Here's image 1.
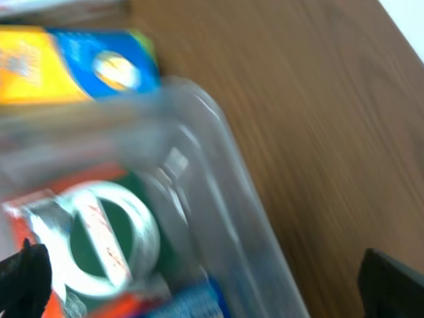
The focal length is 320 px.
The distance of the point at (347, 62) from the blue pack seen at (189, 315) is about 31.7 centimeters.
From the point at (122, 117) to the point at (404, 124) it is 31.2 centimeters.
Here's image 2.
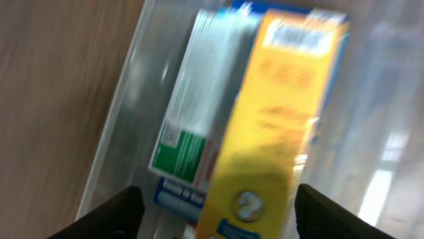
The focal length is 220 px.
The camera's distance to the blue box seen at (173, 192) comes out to 18.0 centimeters.
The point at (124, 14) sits 24.3 centimeters from the camera.
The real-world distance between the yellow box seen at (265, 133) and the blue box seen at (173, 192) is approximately 10.6 centimeters.
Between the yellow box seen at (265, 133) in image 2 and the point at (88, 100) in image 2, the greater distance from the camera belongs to the point at (88, 100) in image 2.
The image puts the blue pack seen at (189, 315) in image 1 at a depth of 18.9 centimeters.
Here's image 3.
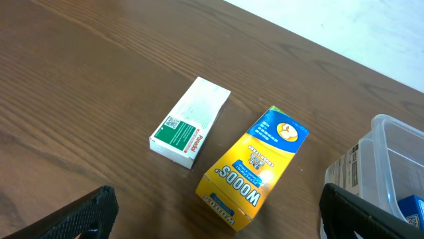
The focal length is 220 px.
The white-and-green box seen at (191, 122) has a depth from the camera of 24.6 centimeters.
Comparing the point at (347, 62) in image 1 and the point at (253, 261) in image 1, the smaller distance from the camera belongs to the point at (253, 261) in image 1.
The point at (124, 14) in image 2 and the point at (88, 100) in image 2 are 10.7 centimeters apart.
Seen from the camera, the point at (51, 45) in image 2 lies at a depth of 26.7 centimeters.
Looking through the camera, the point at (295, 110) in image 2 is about 10.9 centimeters away.
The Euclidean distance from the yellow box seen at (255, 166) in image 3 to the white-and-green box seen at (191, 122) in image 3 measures 8.6 centimeters.
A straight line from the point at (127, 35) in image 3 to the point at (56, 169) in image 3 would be 24.8 centimeters long.
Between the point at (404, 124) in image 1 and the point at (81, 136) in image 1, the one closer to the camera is the point at (81, 136) in image 1.
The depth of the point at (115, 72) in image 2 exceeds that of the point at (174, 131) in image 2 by 8.4 centimeters.
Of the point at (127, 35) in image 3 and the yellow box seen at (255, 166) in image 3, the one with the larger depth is the point at (127, 35) in image 3.
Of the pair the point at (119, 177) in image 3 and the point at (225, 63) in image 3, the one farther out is the point at (225, 63) in image 3.
